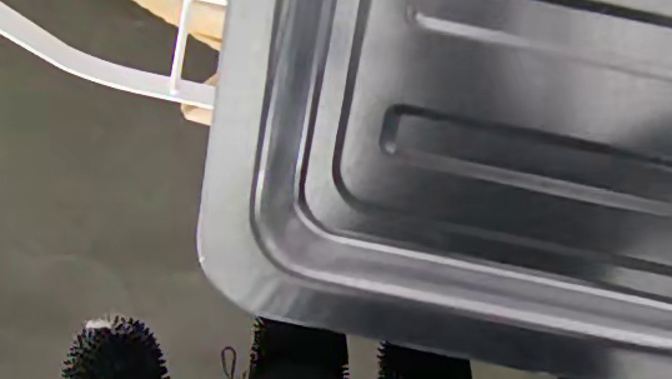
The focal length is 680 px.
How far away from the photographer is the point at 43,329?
51.6 cm

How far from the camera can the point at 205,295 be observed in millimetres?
527

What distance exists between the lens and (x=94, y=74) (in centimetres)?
33.2

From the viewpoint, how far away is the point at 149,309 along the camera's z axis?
1.715 feet

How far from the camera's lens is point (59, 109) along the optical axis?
1.738 ft

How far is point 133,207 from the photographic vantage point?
1.733 feet

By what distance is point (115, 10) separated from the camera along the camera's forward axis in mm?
528

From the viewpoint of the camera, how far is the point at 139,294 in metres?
0.52
